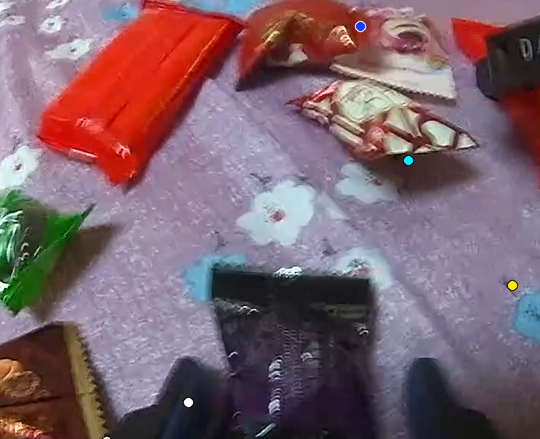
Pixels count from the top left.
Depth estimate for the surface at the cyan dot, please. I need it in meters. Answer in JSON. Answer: {"estimate_m": 0.17}
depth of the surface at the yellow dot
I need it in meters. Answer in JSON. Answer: {"estimate_m": 0.14}
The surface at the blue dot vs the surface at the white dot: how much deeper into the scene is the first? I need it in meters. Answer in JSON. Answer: {"estimate_m": 0.10}
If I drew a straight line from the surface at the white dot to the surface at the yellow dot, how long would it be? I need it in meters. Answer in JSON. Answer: {"estimate_m": 0.11}
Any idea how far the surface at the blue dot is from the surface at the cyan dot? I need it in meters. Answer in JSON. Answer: {"estimate_m": 0.07}
